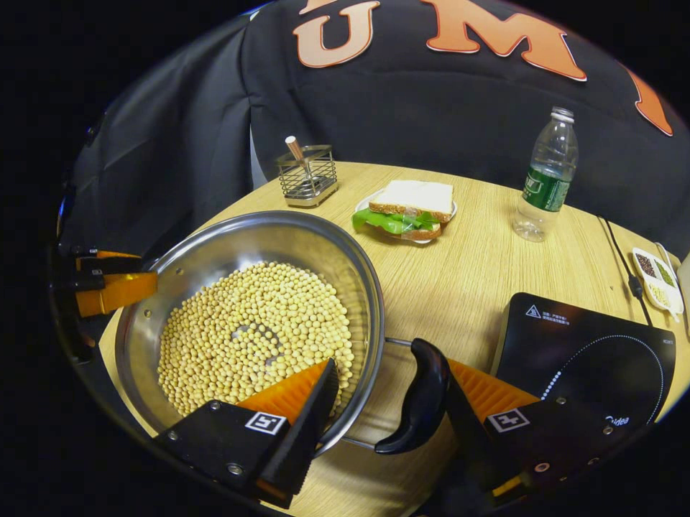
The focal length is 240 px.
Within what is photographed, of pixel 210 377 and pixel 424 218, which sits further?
pixel 424 218

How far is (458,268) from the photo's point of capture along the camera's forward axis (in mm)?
248

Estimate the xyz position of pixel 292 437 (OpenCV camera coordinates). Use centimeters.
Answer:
(-2.2, 7.0, 5.9)

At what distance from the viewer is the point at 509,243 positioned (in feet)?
0.857

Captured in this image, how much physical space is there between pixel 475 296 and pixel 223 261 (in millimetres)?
286

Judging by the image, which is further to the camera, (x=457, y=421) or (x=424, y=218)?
(x=424, y=218)

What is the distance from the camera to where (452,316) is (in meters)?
0.201

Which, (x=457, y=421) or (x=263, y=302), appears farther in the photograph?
(x=263, y=302)

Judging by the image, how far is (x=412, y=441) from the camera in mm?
77

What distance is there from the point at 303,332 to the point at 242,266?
0.129 m

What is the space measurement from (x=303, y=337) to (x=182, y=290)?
17.5 cm

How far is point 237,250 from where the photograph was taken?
0.260 metres

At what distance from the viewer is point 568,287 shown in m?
0.185

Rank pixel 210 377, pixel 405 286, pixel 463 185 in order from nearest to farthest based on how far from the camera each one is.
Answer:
pixel 210 377 → pixel 405 286 → pixel 463 185

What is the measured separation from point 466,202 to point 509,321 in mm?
283

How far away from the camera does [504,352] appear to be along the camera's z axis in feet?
0.400

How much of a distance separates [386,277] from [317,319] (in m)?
0.098

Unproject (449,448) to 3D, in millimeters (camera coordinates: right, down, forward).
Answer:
(69, 154, 103)

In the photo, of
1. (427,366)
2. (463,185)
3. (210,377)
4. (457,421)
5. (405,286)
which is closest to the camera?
(457,421)

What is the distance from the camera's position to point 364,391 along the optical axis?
98mm

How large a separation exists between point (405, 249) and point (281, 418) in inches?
10.19

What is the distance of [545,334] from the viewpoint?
0.121 m

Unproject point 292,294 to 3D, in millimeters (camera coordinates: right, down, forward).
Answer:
(-52, 39, 229)
